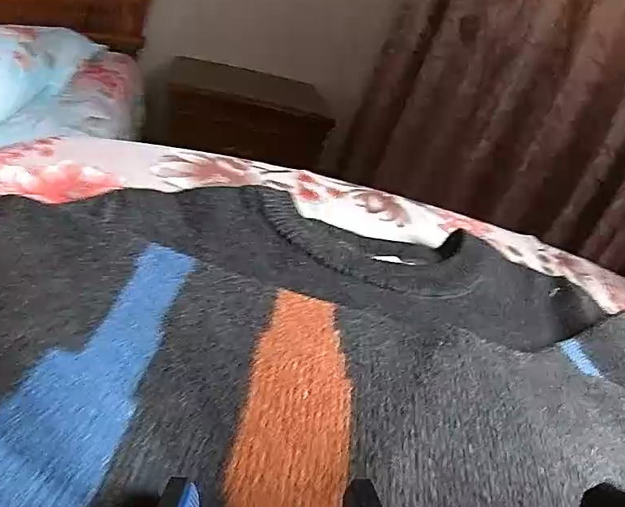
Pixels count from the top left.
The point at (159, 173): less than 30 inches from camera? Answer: Yes
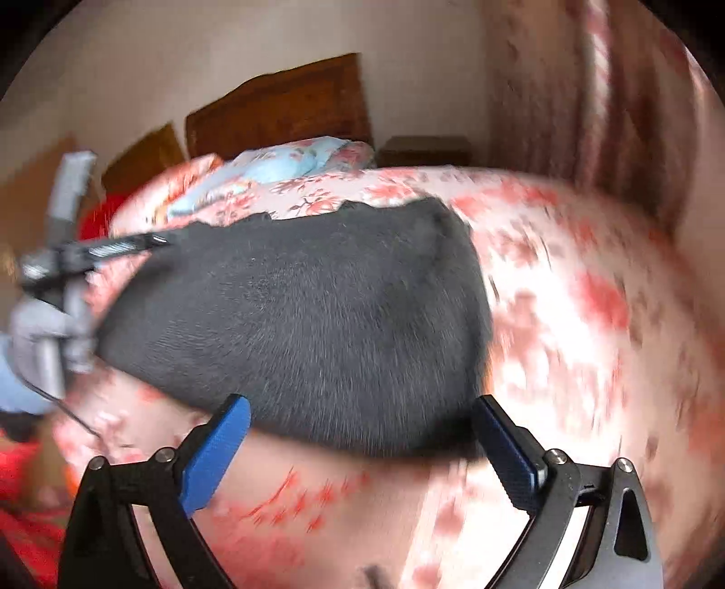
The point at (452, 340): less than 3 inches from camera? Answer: No
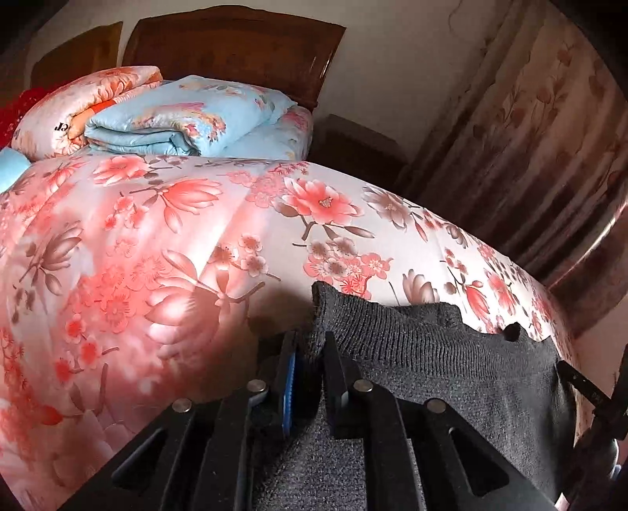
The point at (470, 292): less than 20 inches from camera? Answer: Yes
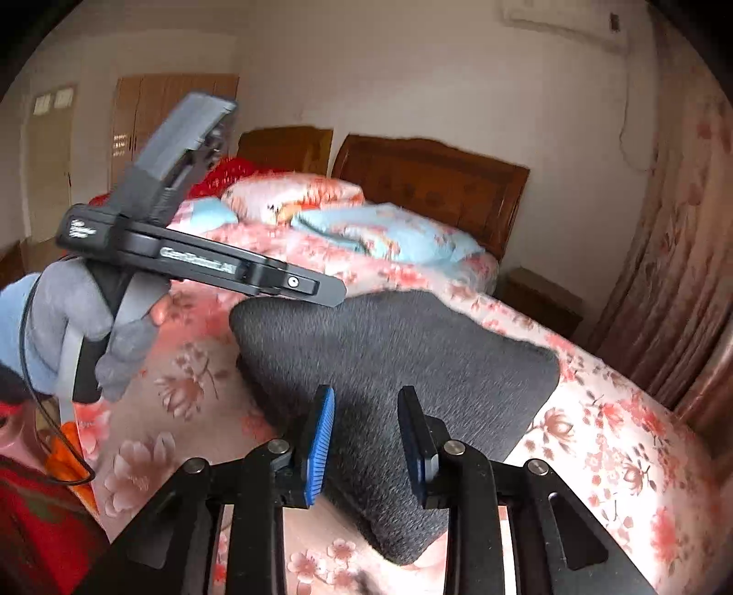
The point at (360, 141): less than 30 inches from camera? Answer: No
